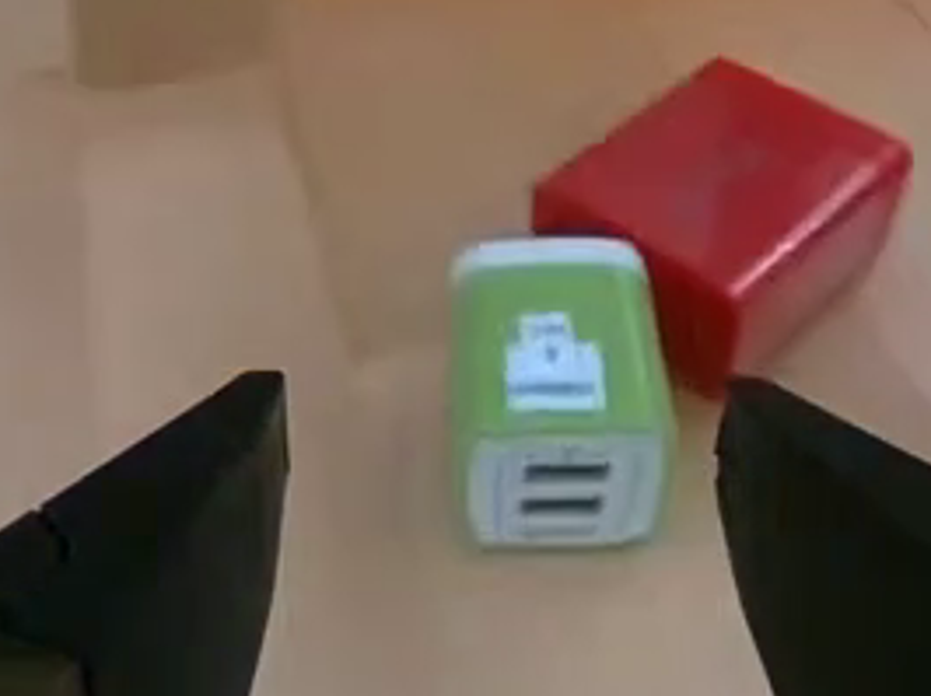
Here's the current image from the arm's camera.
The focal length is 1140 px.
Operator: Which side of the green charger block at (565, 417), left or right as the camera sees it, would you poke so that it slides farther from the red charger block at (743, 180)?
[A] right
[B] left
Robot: [A] right
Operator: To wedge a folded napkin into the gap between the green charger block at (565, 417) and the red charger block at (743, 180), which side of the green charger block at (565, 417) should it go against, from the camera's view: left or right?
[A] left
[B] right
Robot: [B] right
